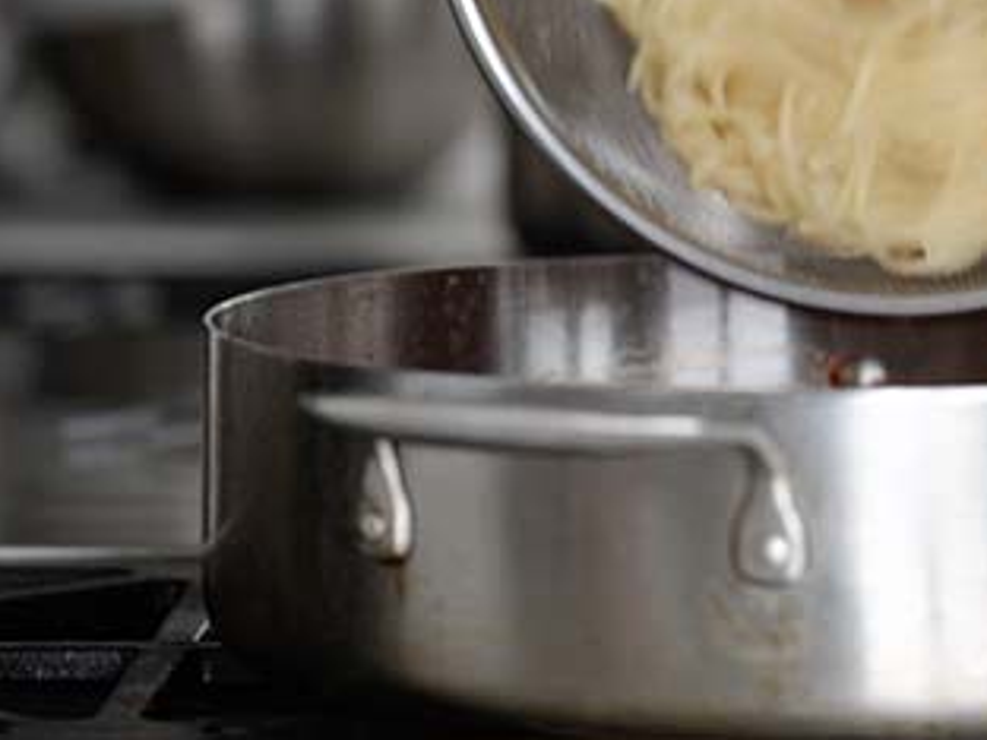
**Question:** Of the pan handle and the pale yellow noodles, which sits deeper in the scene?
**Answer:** The pale yellow noodles.

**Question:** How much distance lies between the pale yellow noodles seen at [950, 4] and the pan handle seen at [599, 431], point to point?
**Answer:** 0.30 metres.

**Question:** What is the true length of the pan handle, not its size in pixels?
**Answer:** 0.10 metres.

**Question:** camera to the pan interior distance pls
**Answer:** 1.24 metres.

